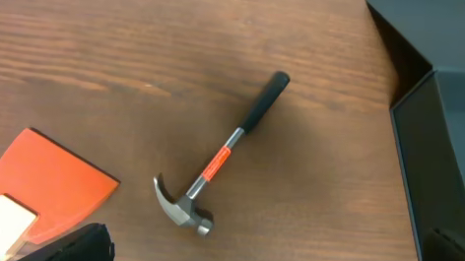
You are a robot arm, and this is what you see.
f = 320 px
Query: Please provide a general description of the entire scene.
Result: The photograph shows a brown wood-grain surface viewed from above, with a claw hammer lying near the middle. A flat orange object with a pale part is partly visible at the left edge, and a dark grey, box-like object stands at the right. Dark shapes, possibly parts of the gripper, intrude at the lower corners.
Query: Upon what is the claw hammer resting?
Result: The claw hammer is resting on a brown wooden surface.
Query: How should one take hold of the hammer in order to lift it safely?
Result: One should grasp the hammer firmly by its handle and allow for the heavier weight of the metal head.
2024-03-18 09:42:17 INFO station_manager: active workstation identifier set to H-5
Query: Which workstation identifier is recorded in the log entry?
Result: The recorded workstation identifier is H-5.
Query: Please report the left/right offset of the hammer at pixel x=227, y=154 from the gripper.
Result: left: 3.8 centimetres
